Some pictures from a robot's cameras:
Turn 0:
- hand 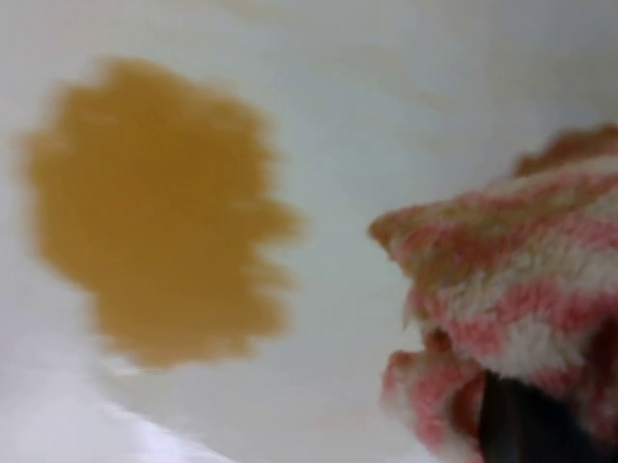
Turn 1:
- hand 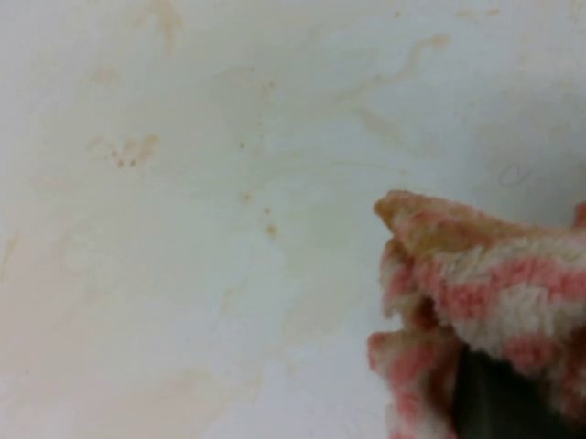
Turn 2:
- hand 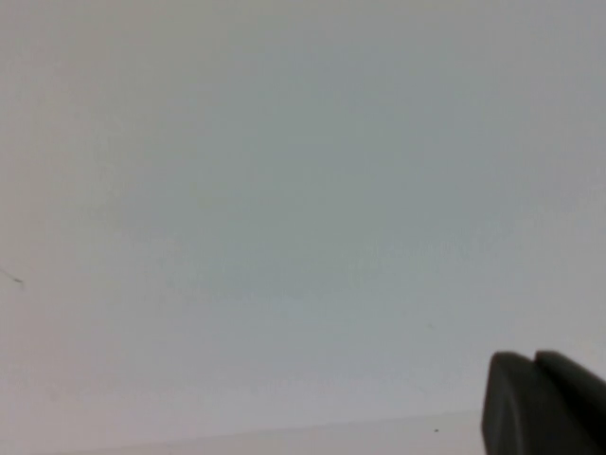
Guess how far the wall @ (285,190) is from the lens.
~43.8 cm

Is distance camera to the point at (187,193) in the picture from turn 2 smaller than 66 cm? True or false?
true

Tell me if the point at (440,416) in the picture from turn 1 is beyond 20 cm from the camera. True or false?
false

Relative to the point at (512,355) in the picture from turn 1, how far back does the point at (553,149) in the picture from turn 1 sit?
~11.4 cm

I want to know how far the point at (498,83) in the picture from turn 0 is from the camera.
~22.4 cm

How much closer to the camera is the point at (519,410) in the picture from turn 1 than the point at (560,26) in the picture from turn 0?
13.1 cm

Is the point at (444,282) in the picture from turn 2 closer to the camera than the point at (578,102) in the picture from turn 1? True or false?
false

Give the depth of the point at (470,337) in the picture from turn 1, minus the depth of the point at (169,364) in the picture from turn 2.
-38.6 cm

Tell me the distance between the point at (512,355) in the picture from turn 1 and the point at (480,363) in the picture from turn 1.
~0.6 cm

